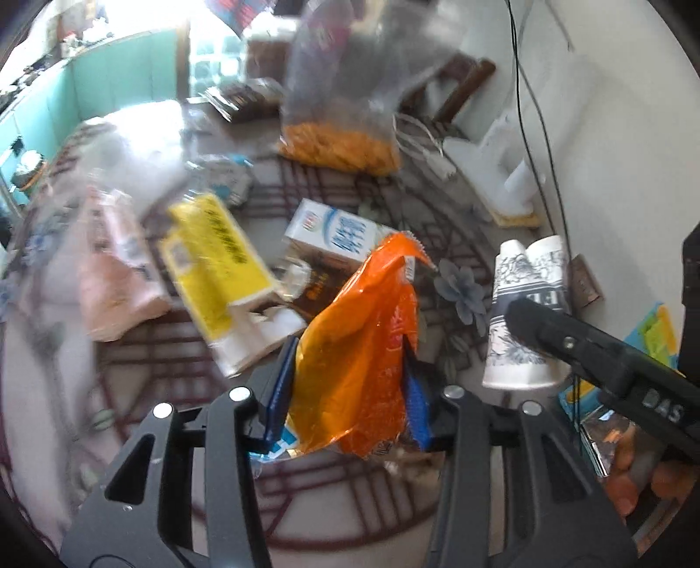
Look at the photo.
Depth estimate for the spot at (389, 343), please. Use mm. 101 mm
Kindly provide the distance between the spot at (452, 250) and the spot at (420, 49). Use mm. 261 mm
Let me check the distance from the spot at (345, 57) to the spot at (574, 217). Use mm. 469 mm
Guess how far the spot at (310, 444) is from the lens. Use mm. 91 mm
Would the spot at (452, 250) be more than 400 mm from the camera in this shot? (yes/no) no
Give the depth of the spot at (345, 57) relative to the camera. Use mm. 254 mm
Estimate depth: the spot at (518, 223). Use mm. 404 mm
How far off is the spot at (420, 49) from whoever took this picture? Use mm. 232 mm
